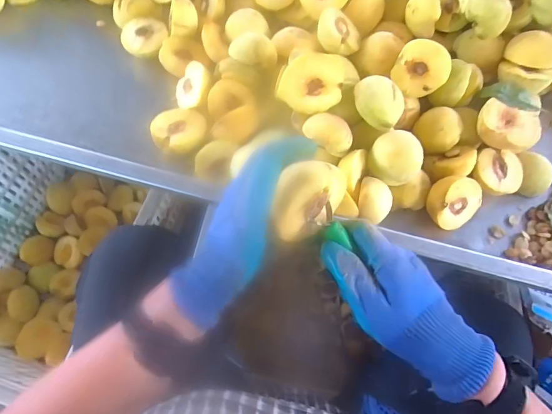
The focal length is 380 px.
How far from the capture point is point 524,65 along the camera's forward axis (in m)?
0.526

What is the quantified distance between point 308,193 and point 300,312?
0.322 metres

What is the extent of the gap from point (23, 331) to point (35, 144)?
48.0cm

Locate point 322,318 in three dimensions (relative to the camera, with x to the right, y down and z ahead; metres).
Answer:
(0.069, 0.166, 0.571)

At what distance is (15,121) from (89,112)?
101mm

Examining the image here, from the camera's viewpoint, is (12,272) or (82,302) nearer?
(82,302)

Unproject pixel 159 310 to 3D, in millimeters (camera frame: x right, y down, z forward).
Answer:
(-97, 86, 318)

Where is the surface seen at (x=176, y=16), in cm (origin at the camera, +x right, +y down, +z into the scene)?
(-14.9, -28.6, 57.6)

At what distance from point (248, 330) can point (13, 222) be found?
59.8 cm

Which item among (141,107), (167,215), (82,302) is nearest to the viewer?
(82,302)

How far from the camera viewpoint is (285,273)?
1.927 ft

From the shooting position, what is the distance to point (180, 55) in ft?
1.848

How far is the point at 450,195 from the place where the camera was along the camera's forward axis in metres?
0.464

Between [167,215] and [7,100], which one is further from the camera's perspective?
[167,215]

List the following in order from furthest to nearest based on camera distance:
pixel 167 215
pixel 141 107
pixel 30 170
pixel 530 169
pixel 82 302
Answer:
1. pixel 30 170
2. pixel 167 215
3. pixel 141 107
4. pixel 530 169
5. pixel 82 302

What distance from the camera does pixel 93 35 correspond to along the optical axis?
2.033ft

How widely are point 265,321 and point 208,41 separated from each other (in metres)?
0.422

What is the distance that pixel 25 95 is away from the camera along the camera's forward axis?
56.7 centimetres

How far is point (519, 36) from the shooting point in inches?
21.12

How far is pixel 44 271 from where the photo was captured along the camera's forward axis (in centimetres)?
82.8

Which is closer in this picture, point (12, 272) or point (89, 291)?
point (89, 291)

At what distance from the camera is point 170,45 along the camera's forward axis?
56.6cm

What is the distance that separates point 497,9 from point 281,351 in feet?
1.843
